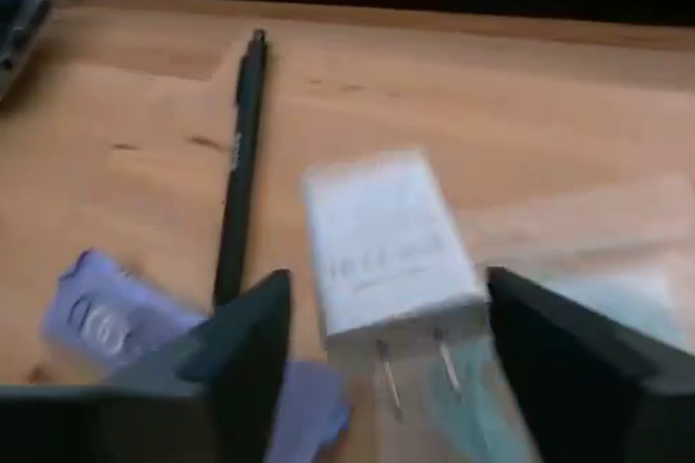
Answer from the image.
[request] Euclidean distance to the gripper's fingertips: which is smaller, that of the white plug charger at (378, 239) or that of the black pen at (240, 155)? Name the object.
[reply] The white plug charger.
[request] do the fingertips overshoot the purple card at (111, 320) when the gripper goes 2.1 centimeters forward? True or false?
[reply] False.
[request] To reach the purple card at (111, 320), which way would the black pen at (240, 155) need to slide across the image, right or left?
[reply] Left.
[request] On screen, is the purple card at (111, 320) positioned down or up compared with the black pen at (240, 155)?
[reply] Down.
